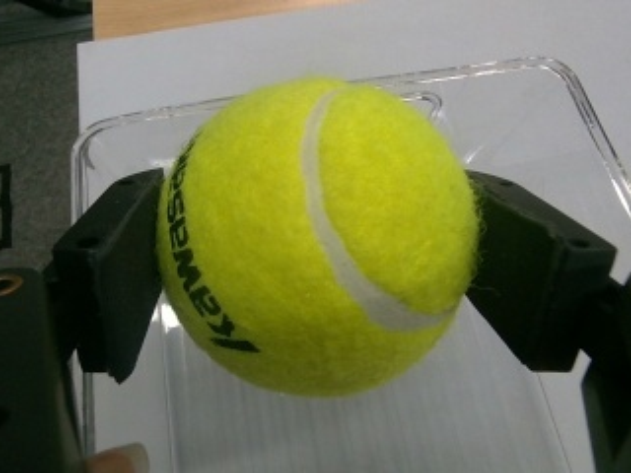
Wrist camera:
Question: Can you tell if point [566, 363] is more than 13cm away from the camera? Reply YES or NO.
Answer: NO.

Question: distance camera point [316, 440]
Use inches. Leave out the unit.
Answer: 6.4

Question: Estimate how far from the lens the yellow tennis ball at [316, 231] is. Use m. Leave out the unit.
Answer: 0.057

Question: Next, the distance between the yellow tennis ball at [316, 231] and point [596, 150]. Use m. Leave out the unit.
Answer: 0.115

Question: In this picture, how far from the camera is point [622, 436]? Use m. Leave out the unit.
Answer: 0.068

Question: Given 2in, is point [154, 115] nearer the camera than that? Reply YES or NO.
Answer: NO.

